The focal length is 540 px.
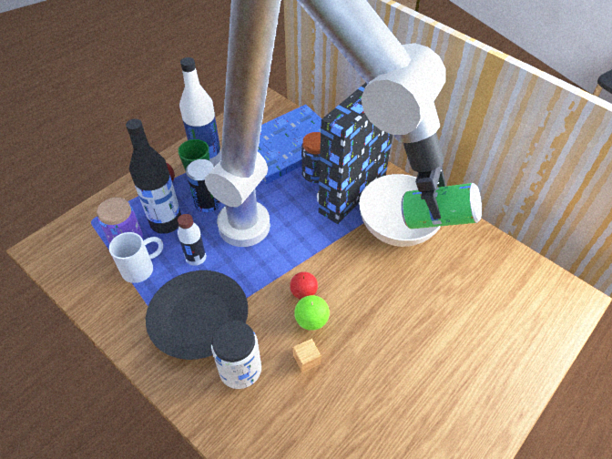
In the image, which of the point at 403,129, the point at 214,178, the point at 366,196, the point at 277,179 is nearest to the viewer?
the point at 403,129

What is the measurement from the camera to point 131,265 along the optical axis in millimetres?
1141

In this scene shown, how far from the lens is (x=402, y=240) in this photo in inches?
45.92

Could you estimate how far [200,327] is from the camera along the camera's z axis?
1.12 metres

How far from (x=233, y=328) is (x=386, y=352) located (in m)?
0.32

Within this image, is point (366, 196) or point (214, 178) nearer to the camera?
point (214, 178)

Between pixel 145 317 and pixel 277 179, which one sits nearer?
pixel 145 317

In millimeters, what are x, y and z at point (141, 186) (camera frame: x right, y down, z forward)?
(-343, -91, 1146)

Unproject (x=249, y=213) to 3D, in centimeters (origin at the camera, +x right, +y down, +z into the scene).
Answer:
(-12.4, -3.5, 120.0)

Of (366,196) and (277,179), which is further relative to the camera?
(277,179)

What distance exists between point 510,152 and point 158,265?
2.796 feet

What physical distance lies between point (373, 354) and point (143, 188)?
0.59 m

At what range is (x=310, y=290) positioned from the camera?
3.702 feet

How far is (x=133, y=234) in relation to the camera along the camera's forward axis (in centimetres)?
115.9

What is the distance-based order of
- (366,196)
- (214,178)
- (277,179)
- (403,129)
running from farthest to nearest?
(277,179), (366,196), (214,178), (403,129)

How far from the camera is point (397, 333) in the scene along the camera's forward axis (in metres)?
1.11

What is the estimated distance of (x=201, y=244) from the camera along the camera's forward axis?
1.19 meters

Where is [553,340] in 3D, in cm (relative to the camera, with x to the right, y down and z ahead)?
(51.9, 23.2, 110.2)

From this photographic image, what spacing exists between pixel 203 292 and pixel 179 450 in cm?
90.1

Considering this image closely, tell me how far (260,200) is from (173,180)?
0.731 ft

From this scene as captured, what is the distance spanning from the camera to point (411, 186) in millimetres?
1296

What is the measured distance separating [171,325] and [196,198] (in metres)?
0.31

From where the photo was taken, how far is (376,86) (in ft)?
2.42
